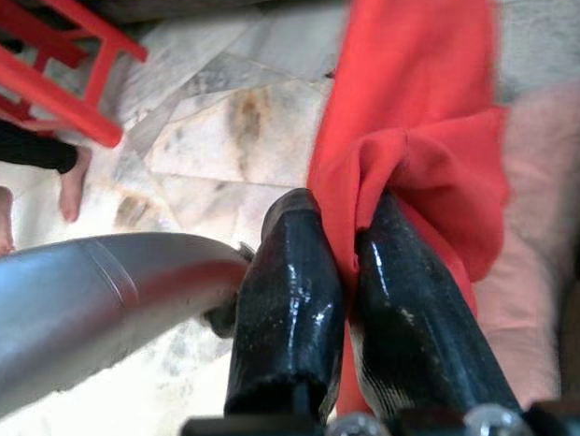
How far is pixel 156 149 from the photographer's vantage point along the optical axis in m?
1.053

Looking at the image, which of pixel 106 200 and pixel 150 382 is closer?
pixel 150 382

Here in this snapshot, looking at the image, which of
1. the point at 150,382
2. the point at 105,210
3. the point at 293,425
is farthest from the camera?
the point at 105,210

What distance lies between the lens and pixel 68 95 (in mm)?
981

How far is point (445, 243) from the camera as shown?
0.094 metres

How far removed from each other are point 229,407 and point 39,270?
22.7 centimetres

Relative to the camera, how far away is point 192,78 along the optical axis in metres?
1.059

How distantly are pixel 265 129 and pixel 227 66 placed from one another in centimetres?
24.1

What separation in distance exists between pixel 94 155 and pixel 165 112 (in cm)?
28.5

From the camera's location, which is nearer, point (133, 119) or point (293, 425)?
point (293, 425)

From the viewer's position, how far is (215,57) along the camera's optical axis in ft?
3.417

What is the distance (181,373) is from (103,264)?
0.662m

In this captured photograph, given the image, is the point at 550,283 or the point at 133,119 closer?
the point at 550,283

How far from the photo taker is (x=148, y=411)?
0.856m

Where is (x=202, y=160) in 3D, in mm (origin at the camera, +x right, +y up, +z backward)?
(-229, 150, -976)

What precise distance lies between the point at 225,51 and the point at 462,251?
1065 millimetres

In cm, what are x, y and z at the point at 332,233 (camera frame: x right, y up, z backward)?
(0.7, -0.2, -6.3)

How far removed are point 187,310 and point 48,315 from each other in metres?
0.124

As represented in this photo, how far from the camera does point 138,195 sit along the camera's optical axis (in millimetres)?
1039

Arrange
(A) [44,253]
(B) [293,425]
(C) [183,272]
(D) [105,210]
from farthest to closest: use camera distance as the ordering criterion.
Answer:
(D) [105,210]
(C) [183,272]
(A) [44,253]
(B) [293,425]

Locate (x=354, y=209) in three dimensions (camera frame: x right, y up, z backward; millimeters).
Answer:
(10, 2, -61)

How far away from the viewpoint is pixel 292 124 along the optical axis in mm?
894

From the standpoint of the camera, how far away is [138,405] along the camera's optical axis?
0.869m
